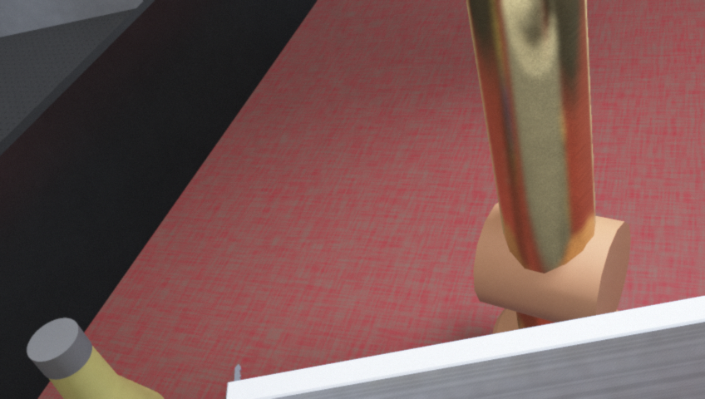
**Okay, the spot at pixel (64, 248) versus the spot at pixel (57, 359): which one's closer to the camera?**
Should be the spot at pixel (57, 359).

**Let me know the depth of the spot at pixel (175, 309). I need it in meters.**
Estimated at 0.743 m.

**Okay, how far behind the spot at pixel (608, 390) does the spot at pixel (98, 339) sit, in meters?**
0.376 m, approximately.

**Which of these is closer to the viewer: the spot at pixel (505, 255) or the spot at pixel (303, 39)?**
It looks like the spot at pixel (505, 255) is nearer.

